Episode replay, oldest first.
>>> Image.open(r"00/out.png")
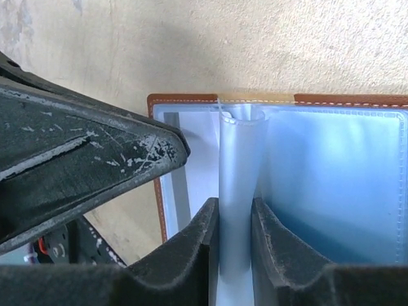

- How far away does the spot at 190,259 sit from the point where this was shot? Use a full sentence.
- The camera is separated from the spot at 190,259 by 3.3 inches.
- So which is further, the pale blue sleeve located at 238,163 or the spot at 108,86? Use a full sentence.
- As for the pale blue sleeve located at 238,163 and the spot at 108,86, the farther away is the spot at 108,86.
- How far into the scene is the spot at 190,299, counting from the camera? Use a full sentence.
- The z-distance from the camera to the spot at 190,299 is 2.8 inches.
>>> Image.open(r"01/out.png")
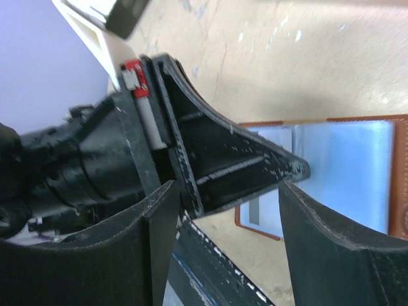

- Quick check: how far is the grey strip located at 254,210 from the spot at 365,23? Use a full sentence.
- distance from the grey strip located at 254,210 to the spot at 365,23 is roughly 6.9 inches
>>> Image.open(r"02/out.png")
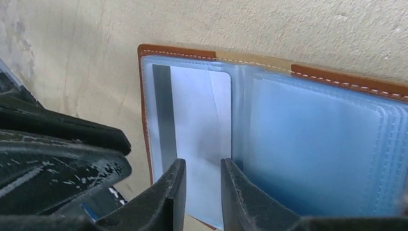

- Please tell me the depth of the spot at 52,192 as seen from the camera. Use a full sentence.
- Measured from the camera, the spot at 52,192 is 5.1 inches away.
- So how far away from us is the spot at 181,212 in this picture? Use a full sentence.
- Relative to the camera, the spot at 181,212 sits at a depth of 4.9 inches.
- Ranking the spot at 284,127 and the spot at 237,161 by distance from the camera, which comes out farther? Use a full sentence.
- When the spot at 284,127 and the spot at 237,161 are compared by camera distance, the farther is the spot at 237,161.
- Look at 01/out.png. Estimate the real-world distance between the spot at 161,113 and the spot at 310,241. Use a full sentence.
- A string stretched from the spot at 161,113 to the spot at 310,241 would measure 4.0 inches.
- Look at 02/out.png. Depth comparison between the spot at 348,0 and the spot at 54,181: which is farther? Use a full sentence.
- From the camera's viewpoint, the farther of the spot at 348,0 and the spot at 54,181 is the spot at 54,181.
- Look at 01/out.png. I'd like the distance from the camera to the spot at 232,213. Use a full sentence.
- Relative to the camera, the spot at 232,213 sits at a depth of 11.5 inches.
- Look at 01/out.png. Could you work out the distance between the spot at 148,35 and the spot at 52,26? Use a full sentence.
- The spot at 148,35 and the spot at 52,26 are 9.6 inches apart.
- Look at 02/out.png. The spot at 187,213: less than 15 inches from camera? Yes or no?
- yes
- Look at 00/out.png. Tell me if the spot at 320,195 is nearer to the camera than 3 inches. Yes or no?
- no
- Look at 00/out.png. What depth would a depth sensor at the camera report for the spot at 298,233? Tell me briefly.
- The depth of the spot at 298,233 is 5.2 inches.
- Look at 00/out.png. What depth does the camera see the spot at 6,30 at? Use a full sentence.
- The spot at 6,30 has a depth from the camera of 15.4 inches.
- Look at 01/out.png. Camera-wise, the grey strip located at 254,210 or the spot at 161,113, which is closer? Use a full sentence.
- In the depth comparison of the grey strip located at 254,210 and the spot at 161,113, the closer one is the spot at 161,113.
